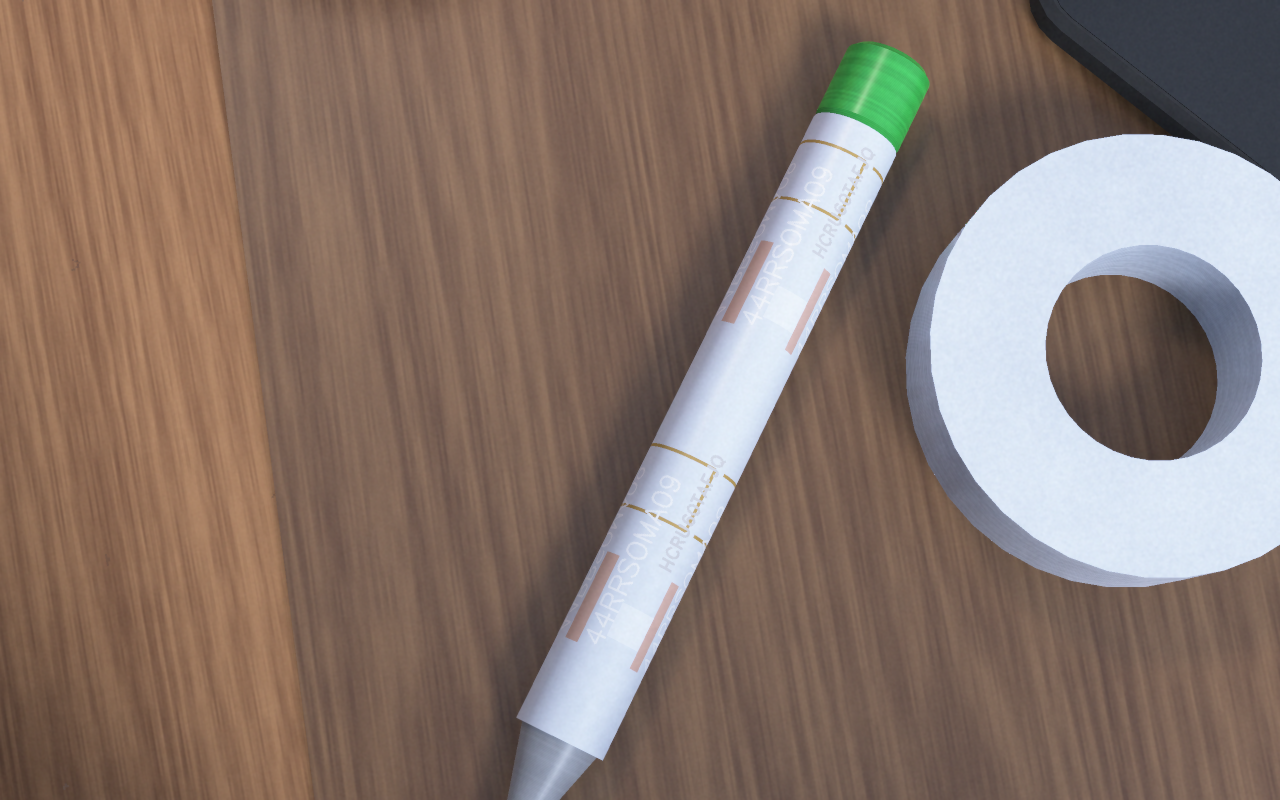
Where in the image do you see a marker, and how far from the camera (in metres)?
(715, 421), 0.284 metres

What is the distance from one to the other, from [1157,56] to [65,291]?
0.564 feet

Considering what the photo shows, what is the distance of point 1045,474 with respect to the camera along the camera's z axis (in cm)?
28.0

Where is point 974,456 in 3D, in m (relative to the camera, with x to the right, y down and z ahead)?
(0.048, 0.008, 0.280)

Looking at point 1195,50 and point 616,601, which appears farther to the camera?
point 1195,50

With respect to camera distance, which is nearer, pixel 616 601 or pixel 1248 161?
pixel 616 601

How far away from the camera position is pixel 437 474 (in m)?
0.294

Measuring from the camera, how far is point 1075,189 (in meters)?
0.287

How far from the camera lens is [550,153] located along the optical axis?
0.304 m

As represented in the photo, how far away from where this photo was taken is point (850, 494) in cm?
29.7

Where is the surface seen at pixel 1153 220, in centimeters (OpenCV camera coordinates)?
(7.5, -2.6, 28.7)

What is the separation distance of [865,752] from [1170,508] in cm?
5.7

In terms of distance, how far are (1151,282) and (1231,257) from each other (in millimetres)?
20

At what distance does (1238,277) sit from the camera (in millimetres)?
286

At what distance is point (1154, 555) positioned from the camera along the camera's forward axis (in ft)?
0.915

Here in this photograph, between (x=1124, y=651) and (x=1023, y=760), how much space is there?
2.3cm

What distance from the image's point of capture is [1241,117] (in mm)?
302
